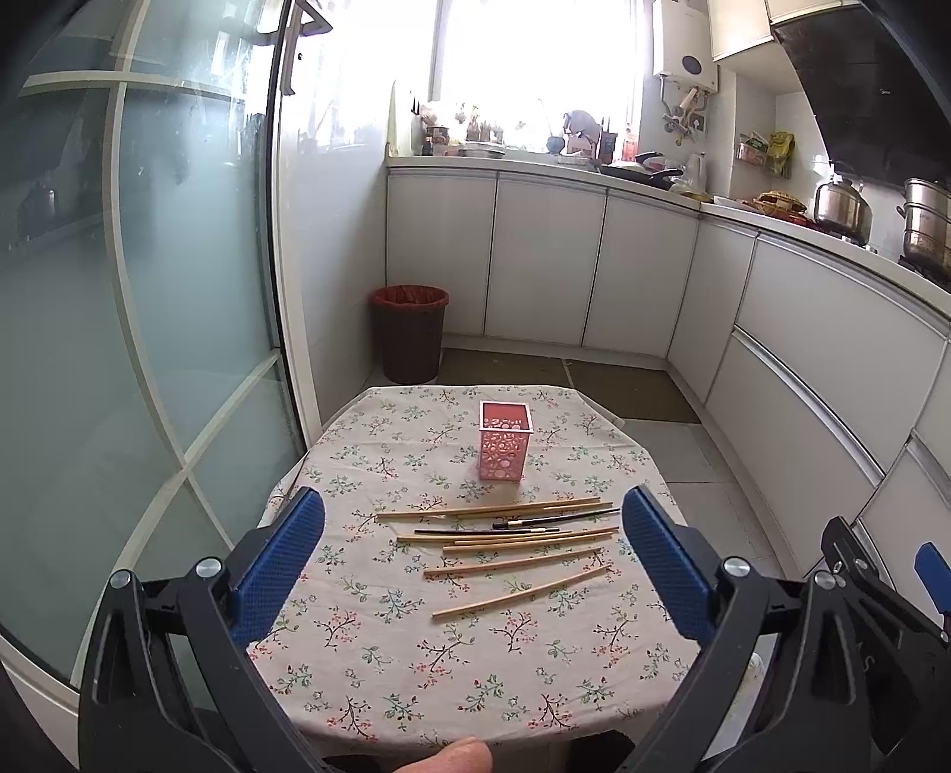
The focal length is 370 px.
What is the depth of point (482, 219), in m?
1.224
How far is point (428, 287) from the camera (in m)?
1.312
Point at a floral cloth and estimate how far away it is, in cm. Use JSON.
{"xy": [355, 659], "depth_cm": 30.2}
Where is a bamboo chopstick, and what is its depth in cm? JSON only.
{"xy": [599, 570], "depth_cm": 42.3}
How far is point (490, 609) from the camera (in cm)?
37.7
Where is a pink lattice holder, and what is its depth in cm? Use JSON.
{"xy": [506, 430], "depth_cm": 51.2}
